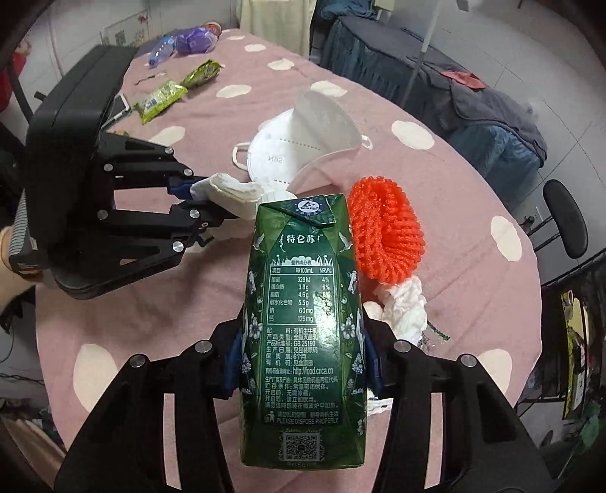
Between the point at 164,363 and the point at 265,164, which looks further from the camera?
the point at 265,164

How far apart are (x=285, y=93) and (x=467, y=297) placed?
43.4cm

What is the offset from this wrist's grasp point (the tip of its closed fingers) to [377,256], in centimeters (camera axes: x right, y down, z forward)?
(5.5, -2.8, 4.5)

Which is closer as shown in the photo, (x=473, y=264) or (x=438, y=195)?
(x=473, y=264)

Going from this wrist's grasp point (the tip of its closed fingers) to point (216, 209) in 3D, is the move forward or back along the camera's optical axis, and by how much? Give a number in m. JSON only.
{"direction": "forward", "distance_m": 0.034}

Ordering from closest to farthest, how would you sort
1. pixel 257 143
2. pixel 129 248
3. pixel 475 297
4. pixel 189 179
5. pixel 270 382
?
pixel 270 382, pixel 129 248, pixel 189 179, pixel 475 297, pixel 257 143

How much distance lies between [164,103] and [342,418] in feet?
1.678

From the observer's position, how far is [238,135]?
294 mm

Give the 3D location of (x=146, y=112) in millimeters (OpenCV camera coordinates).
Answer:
(-302, -255, 316)

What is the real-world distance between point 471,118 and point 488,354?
60.7 centimetres

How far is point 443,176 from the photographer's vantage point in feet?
0.874

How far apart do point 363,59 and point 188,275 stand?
123.3 centimetres

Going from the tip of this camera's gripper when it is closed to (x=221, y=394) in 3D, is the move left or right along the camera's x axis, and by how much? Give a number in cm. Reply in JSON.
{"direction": "left", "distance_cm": 2.8}

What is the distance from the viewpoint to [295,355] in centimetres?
7.3

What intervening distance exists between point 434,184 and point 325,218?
0.756 feet

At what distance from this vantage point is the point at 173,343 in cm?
16.2

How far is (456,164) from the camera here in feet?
0.937

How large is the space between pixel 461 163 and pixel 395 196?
21.1cm

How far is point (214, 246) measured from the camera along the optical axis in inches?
8.15

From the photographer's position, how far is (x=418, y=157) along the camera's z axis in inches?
10.98

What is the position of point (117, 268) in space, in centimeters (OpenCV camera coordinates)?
(-10.9, 1.3, 10.4)

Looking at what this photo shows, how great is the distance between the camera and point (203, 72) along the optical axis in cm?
36.0

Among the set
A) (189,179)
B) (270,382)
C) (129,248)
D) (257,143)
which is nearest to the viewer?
(270,382)

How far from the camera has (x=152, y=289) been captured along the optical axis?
177 mm

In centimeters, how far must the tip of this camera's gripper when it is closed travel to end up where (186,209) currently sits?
10.8

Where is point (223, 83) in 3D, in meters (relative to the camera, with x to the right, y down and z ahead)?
(-0.179, -0.357, 0.402)

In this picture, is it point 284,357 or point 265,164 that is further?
point 265,164
